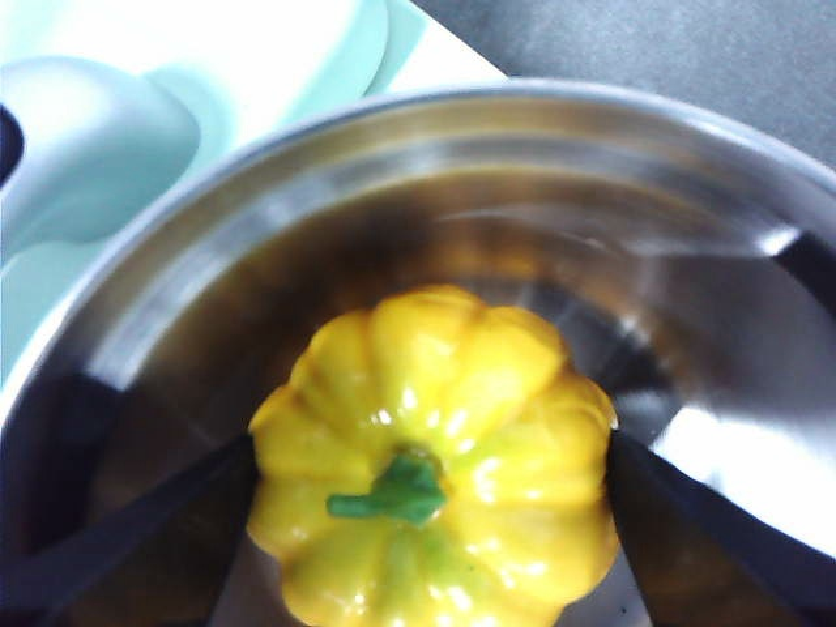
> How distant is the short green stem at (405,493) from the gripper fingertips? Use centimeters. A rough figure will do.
3 cm
